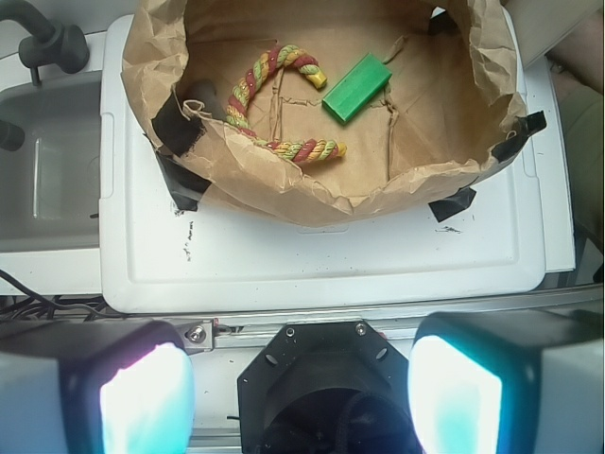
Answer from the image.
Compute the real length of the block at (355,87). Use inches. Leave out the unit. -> 2.5
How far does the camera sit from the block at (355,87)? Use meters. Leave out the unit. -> 0.271
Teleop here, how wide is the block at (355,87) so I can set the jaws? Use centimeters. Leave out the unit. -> 3.0
